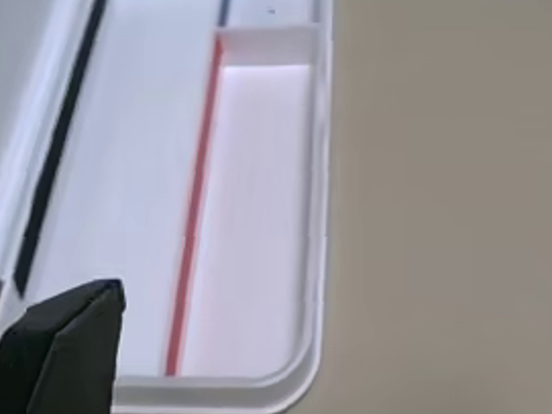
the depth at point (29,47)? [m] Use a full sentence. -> The distance from the camera to point (29,47) is 0.276 metres.
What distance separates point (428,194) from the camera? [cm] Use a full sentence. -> In this image, the depth of point (428,194) is roughly 23.8 centimetres.
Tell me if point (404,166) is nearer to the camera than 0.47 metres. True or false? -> true
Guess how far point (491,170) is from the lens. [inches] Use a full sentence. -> Measured from the camera, point (491,170) is 9.5 inches away.
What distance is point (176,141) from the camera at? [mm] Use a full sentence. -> The range from the camera to point (176,141) is 259 millimetres.
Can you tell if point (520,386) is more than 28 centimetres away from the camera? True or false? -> false
